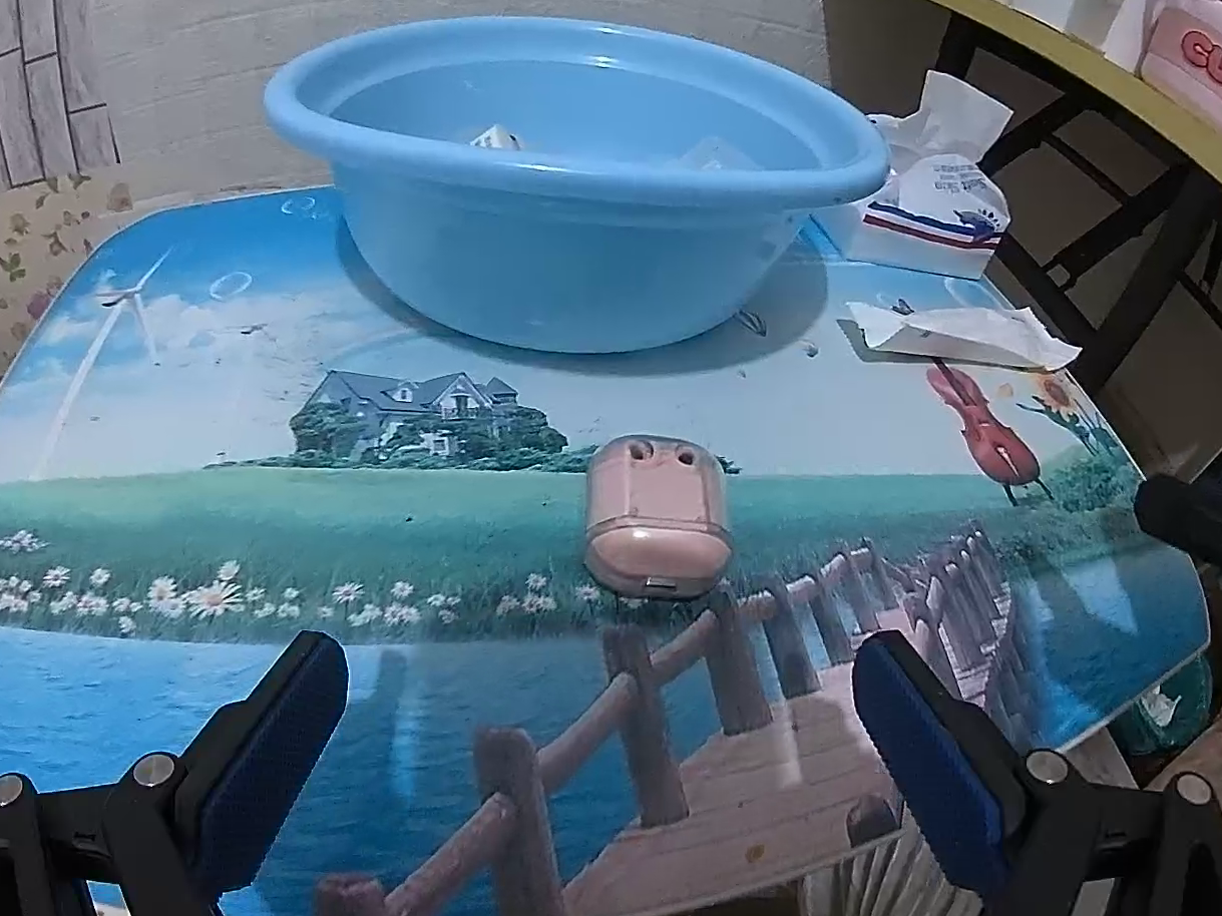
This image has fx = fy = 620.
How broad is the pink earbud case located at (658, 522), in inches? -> 1.4 inches
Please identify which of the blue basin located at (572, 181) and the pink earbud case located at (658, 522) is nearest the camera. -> the blue basin
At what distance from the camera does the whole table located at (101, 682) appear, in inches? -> 4.9 inches
